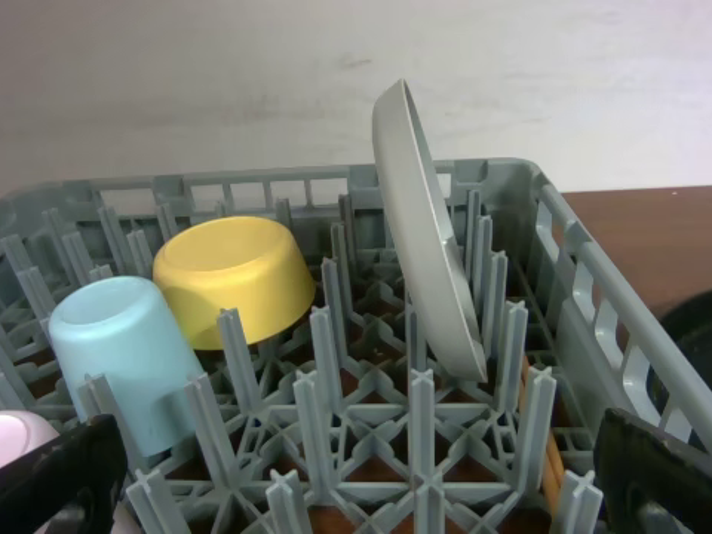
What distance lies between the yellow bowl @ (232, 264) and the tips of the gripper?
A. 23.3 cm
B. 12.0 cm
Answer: A.
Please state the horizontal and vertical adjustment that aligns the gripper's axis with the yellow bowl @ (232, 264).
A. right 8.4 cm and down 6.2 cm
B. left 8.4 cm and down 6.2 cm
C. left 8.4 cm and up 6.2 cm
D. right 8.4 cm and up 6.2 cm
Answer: B.
